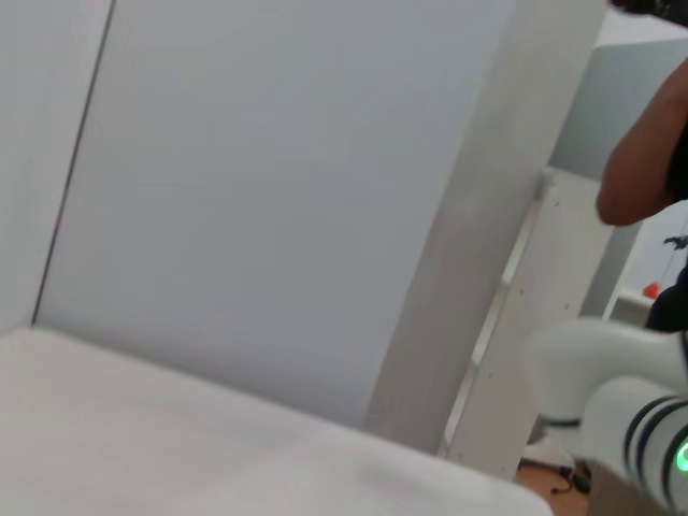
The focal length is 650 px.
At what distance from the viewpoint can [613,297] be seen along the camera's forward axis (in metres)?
2.226

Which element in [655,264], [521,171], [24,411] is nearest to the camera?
[24,411]

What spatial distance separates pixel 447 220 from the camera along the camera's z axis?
1.466m

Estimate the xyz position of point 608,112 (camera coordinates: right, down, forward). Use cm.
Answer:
(68.0, -37.3, 165.3)

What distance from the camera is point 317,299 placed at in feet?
2.351

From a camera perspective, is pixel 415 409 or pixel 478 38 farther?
pixel 415 409

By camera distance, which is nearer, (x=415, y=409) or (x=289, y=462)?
(x=289, y=462)

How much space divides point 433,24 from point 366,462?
43.6 centimetres

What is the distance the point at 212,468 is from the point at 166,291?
0.748 feet

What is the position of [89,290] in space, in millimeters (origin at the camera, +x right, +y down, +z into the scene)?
(-266, 32, 710)

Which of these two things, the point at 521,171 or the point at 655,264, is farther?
the point at 655,264

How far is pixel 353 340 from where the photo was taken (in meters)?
0.727

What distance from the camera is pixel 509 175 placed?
57.17 inches

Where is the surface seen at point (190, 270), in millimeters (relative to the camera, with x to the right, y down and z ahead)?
(-158, 10, 708)

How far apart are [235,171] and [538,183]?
0.957m

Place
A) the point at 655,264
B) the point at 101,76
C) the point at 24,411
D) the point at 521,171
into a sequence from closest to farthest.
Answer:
the point at 24,411
the point at 101,76
the point at 521,171
the point at 655,264

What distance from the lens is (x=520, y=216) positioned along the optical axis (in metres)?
1.485

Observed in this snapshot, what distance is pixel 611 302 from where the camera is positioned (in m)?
2.229

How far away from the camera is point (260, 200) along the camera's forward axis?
691 mm

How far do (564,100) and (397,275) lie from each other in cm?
89.9

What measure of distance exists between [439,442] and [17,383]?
1238mm

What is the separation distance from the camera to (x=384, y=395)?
62.47 inches

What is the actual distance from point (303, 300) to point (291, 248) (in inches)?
2.33
